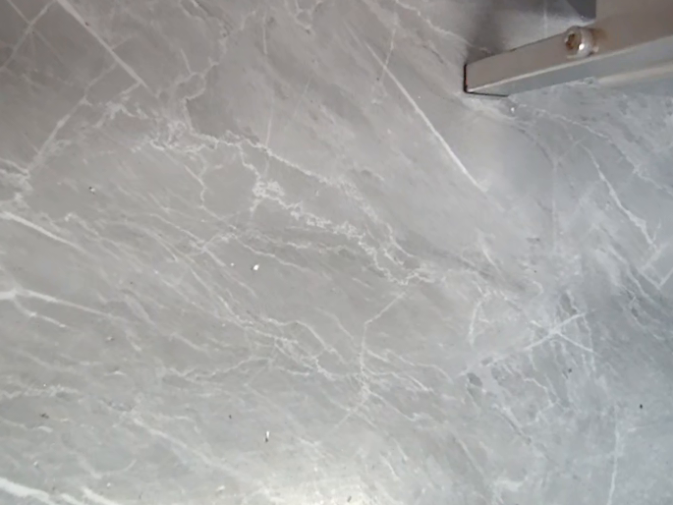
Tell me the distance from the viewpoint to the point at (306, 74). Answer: Approximately 21.5 centimeters.
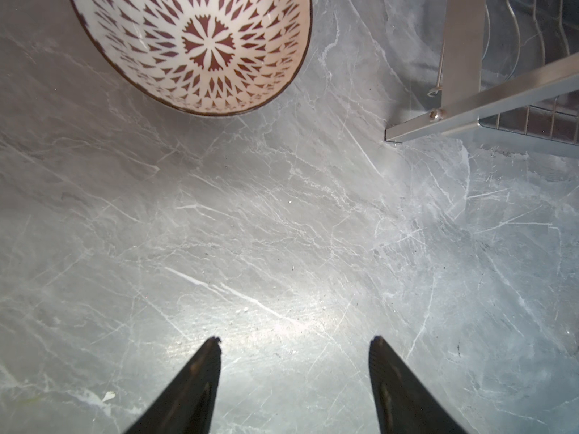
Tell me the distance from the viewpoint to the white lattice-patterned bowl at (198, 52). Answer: Approximately 16.3 centimeters.
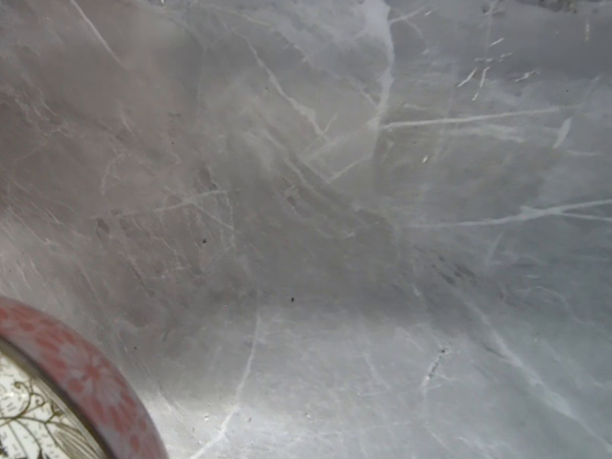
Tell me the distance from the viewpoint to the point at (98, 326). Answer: Approximately 18.5 centimeters.
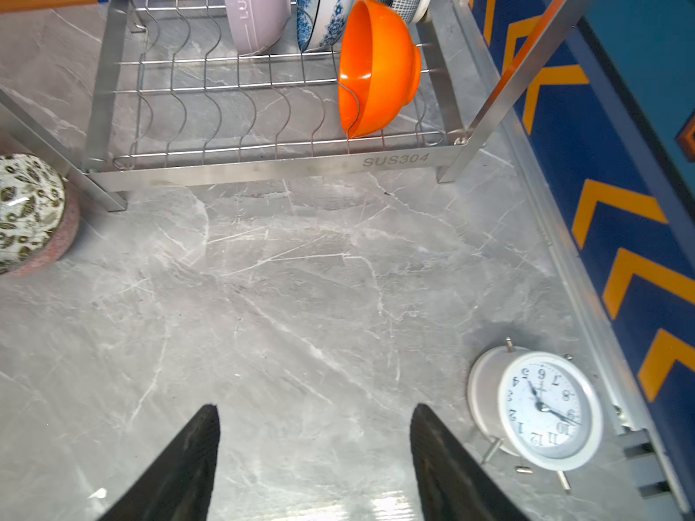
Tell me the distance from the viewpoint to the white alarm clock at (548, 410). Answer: Approximately 25.4 centimeters.
